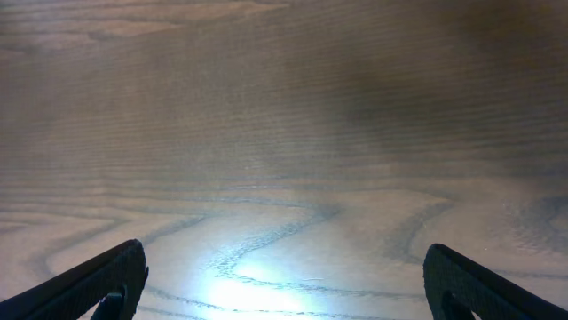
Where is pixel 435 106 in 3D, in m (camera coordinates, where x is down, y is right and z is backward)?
(-0.041, 0.120, -0.223)

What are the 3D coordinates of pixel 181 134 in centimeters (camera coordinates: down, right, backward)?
(-2.2, -9.1, -26.3)

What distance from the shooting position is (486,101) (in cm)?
21.6

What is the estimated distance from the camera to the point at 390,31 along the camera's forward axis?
0.772 ft

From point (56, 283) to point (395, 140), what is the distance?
8.62 inches

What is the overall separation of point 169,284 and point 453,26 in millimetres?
320

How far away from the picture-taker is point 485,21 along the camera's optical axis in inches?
8.74

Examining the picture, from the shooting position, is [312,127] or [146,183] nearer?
[312,127]

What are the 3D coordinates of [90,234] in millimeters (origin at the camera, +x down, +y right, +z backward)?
(72, -181, -271)

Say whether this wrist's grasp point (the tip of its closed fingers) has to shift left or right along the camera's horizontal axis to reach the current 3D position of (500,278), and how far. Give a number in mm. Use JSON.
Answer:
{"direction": "right", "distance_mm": 53}

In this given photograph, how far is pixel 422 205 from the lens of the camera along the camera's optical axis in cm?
21.8

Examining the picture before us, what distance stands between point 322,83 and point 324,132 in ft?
0.14

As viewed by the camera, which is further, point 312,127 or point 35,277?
point 35,277

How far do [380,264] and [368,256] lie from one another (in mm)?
10

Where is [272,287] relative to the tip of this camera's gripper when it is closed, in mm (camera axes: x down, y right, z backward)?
(70, -7, -139)

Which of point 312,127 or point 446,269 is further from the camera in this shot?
point 312,127

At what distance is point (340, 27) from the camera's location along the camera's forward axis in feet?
0.80

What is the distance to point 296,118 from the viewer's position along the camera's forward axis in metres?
0.24

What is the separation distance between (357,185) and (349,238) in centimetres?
4.2

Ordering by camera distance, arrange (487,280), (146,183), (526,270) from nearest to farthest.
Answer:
1. (487,280)
2. (526,270)
3. (146,183)

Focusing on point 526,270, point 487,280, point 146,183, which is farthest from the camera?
point 146,183

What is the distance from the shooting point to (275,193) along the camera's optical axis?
0.24 metres

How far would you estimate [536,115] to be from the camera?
0.686 feet

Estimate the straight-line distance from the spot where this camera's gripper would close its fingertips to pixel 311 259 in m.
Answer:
0.14

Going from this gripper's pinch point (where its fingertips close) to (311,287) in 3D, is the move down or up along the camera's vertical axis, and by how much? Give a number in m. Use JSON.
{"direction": "down", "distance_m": 0.067}

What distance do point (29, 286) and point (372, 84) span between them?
1.222 ft

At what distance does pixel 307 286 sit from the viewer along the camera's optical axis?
229 millimetres
